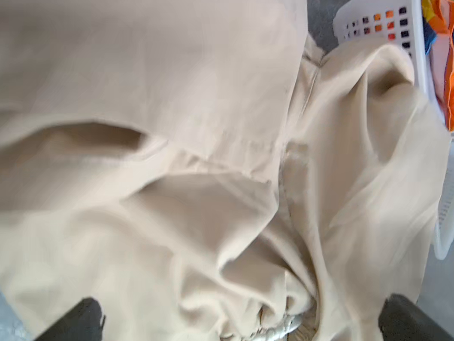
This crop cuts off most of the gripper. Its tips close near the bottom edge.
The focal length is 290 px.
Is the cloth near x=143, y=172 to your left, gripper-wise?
yes
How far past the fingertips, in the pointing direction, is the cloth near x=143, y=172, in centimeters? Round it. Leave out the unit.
8
